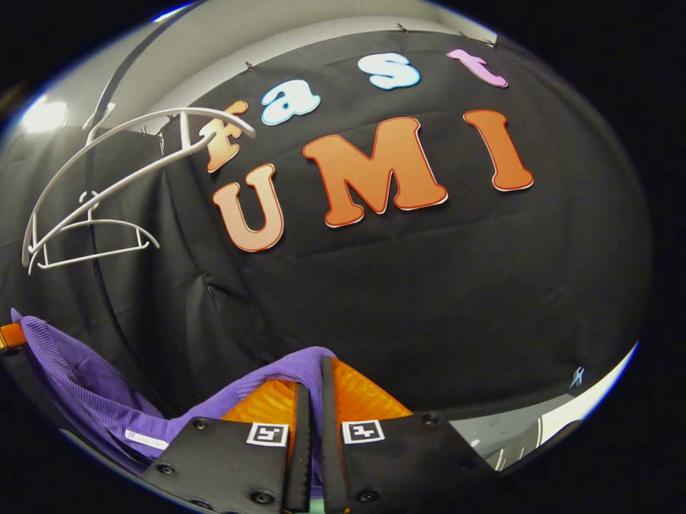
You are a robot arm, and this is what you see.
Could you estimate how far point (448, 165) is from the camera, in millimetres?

568 millimetres

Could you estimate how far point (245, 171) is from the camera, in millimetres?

740 millimetres

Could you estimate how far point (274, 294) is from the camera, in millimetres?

844 millimetres

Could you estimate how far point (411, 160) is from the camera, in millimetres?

590 millimetres

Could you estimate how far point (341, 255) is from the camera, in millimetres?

724 millimetres

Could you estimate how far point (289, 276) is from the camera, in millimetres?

801 millimetres

